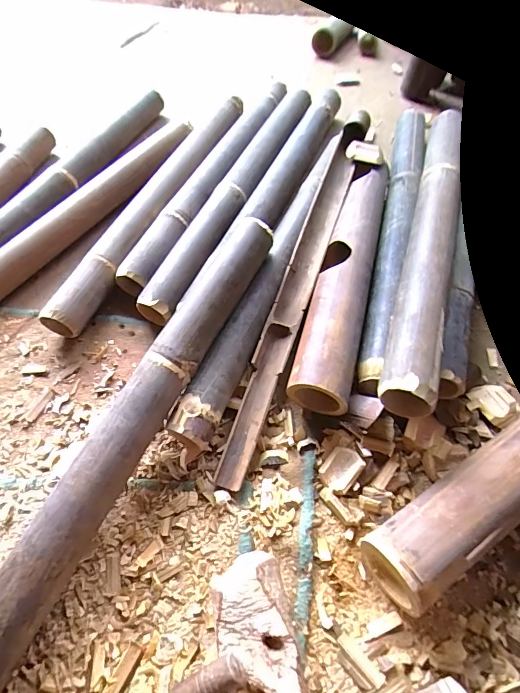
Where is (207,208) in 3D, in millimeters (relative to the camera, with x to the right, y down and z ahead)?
(-91, -240, 662)

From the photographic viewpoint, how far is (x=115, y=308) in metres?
0.62

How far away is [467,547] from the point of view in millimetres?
359

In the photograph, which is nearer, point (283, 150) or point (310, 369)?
point (310, 369)

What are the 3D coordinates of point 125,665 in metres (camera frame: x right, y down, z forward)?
(-0.133, 0.316, 0.377)

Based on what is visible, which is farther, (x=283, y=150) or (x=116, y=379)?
(x=283, y=150)

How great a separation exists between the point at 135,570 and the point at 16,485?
19.1 cm

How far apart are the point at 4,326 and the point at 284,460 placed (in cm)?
48.1

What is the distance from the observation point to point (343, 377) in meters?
0.46

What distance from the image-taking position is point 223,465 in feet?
1.56

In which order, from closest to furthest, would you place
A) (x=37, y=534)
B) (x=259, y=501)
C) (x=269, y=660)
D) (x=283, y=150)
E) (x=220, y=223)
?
(x=269, y=660) → (x=37, y=534) → (x=259, y=501) → (x=220, y=223) → (x=283, y=150)

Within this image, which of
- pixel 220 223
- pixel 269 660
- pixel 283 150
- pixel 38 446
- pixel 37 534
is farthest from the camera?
pixel 283 150

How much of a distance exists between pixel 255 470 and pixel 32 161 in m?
0.74

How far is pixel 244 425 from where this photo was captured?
491 millimetres

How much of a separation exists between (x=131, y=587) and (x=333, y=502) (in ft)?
0.78

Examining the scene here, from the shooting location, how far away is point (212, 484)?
465 mm

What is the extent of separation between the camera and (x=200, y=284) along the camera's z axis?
546 millimetres

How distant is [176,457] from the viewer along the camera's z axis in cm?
48.8

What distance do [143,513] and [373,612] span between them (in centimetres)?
27.3

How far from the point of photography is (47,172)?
2.369 feet

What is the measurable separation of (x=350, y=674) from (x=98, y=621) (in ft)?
0.85

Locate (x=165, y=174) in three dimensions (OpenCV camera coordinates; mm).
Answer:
(-174, -316, 699)

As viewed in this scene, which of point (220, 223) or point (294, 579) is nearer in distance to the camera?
point (294, 579)
